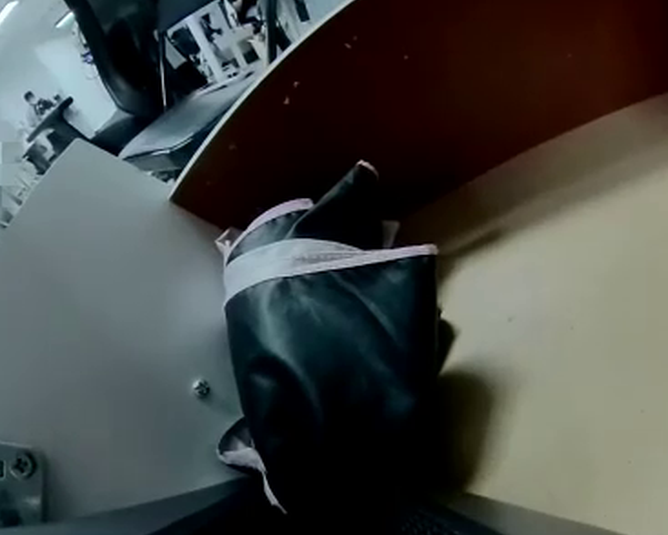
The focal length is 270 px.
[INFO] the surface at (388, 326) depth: 8 cm
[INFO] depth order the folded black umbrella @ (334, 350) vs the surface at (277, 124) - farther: the surface at (277, 124)
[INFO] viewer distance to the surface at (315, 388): 7 cm
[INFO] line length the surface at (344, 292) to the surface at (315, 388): 3 cm
